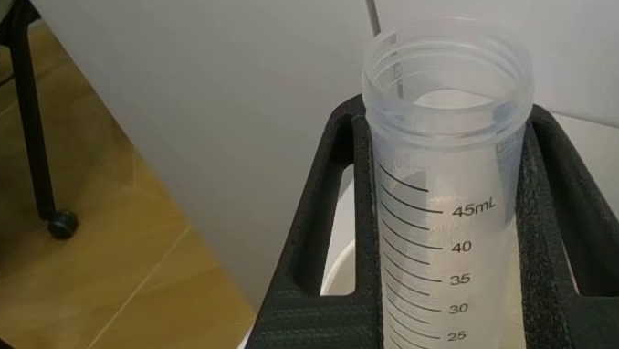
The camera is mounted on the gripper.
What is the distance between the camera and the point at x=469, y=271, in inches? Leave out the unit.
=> 4.9
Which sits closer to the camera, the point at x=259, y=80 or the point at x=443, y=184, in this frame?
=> point at x=443, y=184
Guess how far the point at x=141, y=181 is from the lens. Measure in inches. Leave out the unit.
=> 59.8
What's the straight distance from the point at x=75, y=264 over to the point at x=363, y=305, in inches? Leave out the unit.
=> 56.6
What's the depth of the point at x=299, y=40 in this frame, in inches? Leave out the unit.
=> 17.3
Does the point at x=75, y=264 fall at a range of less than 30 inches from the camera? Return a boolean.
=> false
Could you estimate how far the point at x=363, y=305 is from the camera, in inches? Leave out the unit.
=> 3.1
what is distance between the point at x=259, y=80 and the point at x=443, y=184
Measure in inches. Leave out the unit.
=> 16.9
